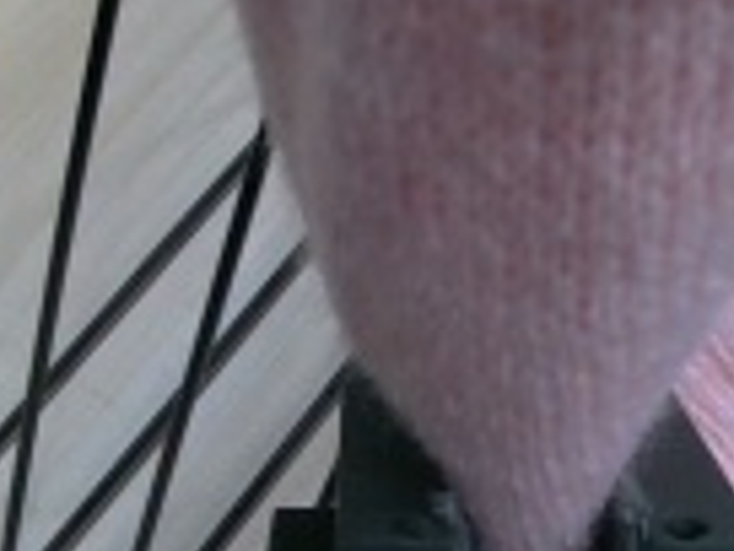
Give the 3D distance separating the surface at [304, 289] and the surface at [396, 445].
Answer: 0.238 meters
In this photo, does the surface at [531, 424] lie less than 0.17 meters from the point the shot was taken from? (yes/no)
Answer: Yes
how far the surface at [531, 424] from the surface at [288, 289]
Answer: 0.252 meters
